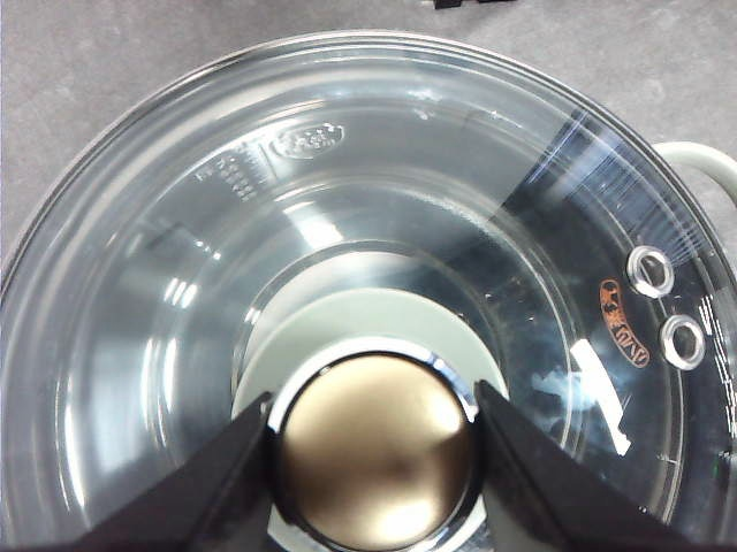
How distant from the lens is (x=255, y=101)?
0.546 ft

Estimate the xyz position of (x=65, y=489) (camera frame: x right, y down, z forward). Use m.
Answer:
(-0.092, 0.062, 0.151)

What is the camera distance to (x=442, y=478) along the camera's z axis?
0.10m

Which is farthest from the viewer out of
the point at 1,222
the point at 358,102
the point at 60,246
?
the point at 1,222

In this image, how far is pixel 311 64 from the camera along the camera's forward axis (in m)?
0.17

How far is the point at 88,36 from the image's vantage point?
312mm

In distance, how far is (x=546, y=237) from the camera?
0.19 m

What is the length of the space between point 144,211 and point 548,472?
13.9 cm

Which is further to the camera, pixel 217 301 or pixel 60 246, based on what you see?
pixel 217 301

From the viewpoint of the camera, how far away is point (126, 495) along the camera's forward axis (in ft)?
0.53

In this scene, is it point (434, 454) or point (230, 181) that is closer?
point (434, 454)

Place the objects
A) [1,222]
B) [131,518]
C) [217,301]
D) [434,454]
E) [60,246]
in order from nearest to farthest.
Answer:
[131,518] → [434,454] → [60,246] → [217,301] → [1,222]

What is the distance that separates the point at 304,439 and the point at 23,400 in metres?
0.10

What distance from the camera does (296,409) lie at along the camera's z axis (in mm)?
98

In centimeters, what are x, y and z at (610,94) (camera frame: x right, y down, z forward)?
(13.8, -11.0, 32.0)

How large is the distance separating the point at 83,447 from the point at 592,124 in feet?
0.61

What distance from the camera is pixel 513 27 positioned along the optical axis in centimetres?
32.3

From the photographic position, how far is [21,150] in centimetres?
30.4

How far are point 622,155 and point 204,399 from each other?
0.554 feet

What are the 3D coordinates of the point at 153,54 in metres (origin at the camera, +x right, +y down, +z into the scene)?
(-0.136, -0.131, 0.312)

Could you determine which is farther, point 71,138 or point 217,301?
point 71,138

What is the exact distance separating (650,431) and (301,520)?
0.13 meters

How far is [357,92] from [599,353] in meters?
0.12
